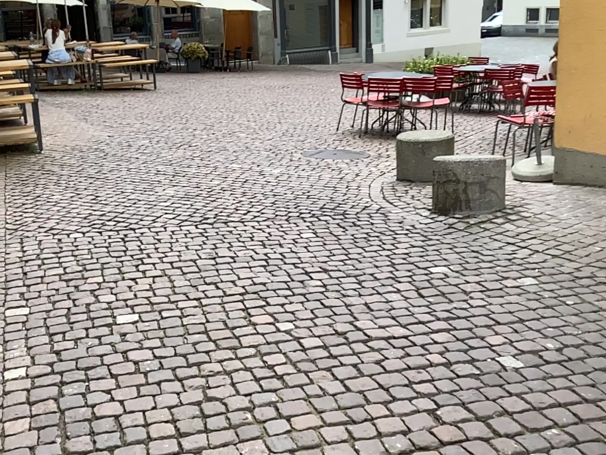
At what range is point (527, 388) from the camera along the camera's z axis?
312 cm

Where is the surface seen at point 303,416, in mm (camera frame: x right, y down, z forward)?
(2, 665, 2918)

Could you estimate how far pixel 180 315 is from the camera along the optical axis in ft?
12.7

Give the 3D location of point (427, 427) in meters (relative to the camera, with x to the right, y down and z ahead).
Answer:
(0.42, 0.68, 2.83)

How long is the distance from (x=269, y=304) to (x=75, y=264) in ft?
4.24

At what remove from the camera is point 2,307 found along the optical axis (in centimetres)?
399

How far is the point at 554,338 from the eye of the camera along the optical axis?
3587 mm

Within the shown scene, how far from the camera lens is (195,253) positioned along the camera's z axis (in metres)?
4.85

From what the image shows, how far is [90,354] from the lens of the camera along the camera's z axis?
3.46 m

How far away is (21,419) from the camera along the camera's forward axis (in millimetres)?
2905

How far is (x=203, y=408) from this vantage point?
2977mm

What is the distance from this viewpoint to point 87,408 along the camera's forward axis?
2989 mm

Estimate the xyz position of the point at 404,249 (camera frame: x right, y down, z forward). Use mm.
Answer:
(600, 132, 4958)
